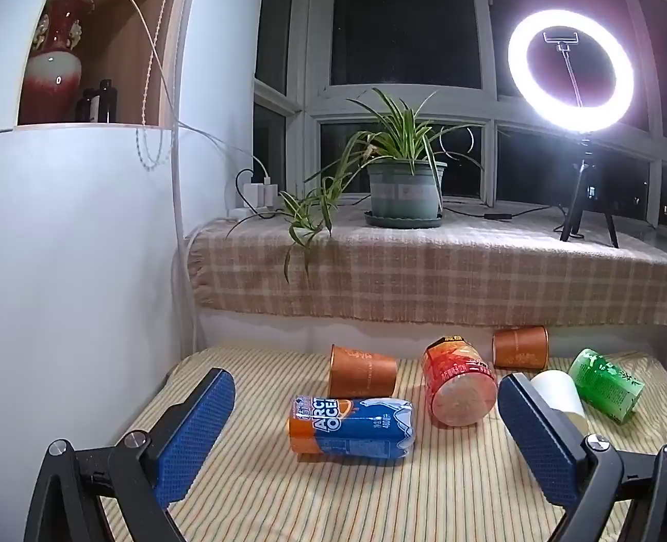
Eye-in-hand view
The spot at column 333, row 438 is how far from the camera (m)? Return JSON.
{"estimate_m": 0.283}
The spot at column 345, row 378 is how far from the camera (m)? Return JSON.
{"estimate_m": 0.377}
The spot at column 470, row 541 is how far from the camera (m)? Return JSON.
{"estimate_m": 0.181}
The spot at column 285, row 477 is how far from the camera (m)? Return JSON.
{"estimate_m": 0.275}
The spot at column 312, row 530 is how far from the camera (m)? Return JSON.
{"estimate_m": 0.214}
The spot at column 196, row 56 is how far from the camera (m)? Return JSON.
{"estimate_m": 0.474}
